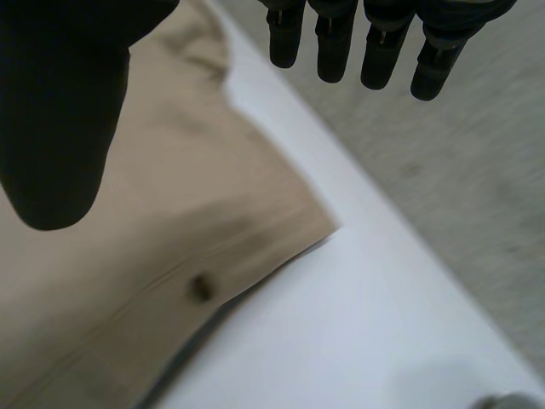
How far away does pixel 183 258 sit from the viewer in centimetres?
25.1

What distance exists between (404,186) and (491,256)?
18.2 centimetres

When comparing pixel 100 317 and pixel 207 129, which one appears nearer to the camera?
pixel 100 317

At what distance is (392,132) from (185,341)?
0.536 m

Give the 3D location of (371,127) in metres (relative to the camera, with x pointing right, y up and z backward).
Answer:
(0.194, 0.141, -0.636)

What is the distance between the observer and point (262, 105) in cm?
55.4

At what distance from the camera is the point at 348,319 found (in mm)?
327

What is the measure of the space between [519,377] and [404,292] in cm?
25.9

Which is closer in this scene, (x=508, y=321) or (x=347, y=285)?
(x=347, y=285)

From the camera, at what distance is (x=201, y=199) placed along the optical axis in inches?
11.85

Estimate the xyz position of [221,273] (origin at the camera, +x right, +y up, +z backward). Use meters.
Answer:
(-0.037, -0.056, -0.263)

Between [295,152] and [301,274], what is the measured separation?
0.755 ft

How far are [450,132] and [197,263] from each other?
1.644ft

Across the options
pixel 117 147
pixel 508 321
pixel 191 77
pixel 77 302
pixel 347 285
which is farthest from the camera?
pixel 508 321

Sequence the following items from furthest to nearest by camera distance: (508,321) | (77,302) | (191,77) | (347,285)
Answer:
(508,321) → (191,77) → (347,285) → (77,302)

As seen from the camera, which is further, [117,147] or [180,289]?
[117,147]

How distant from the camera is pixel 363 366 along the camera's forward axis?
0.298 meters

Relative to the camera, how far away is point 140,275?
0.731 ft

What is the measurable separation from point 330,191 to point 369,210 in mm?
92

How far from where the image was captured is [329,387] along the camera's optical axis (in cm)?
26.0

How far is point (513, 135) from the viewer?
515mm

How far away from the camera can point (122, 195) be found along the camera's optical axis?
0.841 ft

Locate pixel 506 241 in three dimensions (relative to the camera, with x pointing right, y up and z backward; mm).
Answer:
(386, -65, -542)
